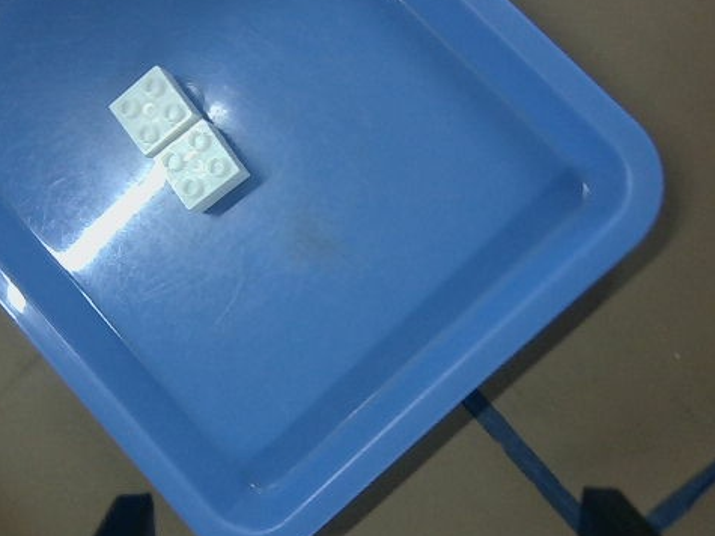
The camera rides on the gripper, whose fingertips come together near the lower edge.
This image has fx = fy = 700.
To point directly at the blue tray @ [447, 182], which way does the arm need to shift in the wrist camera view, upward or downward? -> up
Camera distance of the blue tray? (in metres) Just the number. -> 0.328
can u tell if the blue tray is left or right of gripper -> right
